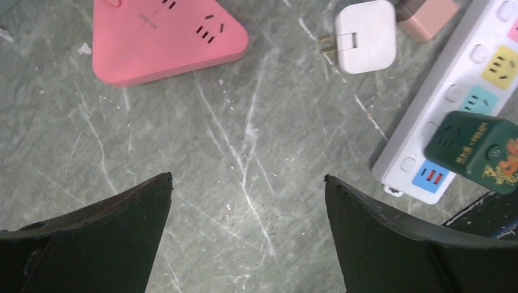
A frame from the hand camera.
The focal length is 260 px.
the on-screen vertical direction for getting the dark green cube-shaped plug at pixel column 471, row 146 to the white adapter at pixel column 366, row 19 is up
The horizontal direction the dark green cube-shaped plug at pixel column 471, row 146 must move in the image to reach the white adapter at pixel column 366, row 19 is left.
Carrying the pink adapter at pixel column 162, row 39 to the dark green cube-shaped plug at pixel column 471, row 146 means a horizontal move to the right in the frame.
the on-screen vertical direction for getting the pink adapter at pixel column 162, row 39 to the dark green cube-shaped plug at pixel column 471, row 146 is down
